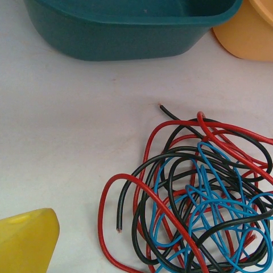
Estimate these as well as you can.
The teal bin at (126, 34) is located 11.4 cm from the end effector's fingertips.
